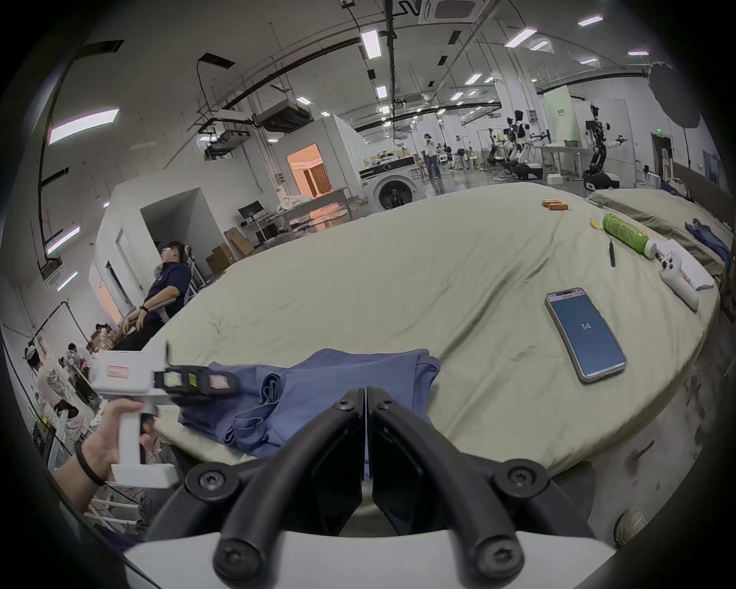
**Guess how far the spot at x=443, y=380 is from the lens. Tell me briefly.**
0.23 metres from the camera.

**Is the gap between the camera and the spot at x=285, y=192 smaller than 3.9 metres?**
no

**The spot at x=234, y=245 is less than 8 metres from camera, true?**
yes

